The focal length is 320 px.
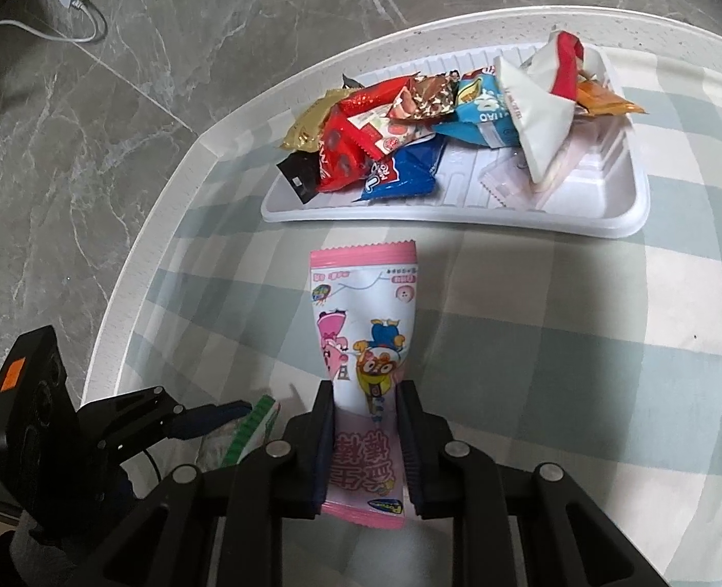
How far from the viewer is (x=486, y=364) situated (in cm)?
13.6

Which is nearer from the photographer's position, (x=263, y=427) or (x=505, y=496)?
(x=505, y=496)

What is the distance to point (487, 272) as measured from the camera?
0.503ft

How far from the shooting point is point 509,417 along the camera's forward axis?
4.74 inches

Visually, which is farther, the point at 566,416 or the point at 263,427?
the point at 263,427

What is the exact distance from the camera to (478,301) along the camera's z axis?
150 mm

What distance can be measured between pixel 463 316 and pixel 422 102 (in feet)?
0.423

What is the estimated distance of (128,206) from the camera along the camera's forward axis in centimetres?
42.3

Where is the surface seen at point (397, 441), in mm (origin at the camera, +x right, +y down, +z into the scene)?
(13, 54, 105)

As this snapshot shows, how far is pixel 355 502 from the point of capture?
0.327 feet

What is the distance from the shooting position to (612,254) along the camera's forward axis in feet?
0.387

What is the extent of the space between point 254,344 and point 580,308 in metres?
0.219

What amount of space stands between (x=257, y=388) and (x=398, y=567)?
154 millimetres

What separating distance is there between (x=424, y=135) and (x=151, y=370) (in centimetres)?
39.0

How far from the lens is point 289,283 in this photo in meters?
0.236

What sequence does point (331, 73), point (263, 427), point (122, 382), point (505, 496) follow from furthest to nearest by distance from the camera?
point (122, 382)
point (331, 73)
point (263, 427)
point (505, 496)

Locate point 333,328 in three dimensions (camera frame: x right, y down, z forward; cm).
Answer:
(-1.0, 1.4, 11.9)

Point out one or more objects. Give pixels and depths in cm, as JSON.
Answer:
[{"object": "long pink cartoon snack packet", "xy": [365, 334], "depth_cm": 11.5}, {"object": "white tray", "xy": [621, 213], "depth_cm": 10.6}]
